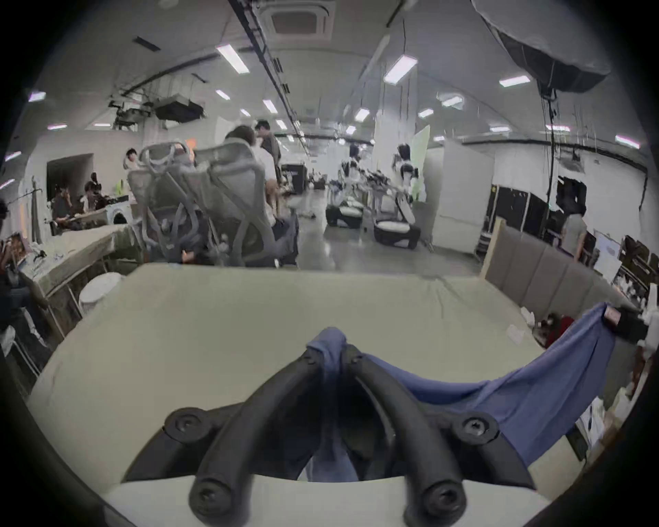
Prompt: I'm trying to figure out if the point at (375, 118) or the point at (242, 157) is closer to the camera. Which?
Response: point at (242, 157)

Prompt: Of the point at (261, 277) and the point at (402, 313), which is a longer way from the camera?
Response: point at (261, 277)

Prompt: How far off is the point at (261, 277) from the point at (242, 157)? Use centimeters. Leave out the unit.
Response: 51.7

Prompt: What distance separates the point at (260, 293) from the camera? Use centimeters. Leave out the unit.
Response: 67.7

Prompt: Estimate, in the real 3D scene, the distance from the point at (260, 293) to the point at (245, 165). Use centimeters. Leave out the unit.
Response: 52.6

Prompt: Could you estimate how far the point at (396, 320) is from the camera? Use centimeters. Leave out the unit.
Response: 61.2

Prompt: what is distance between the point at (375, 118) and the point at (396, 320)
Use centimeters. Leave out the unit.
Response: 652.3

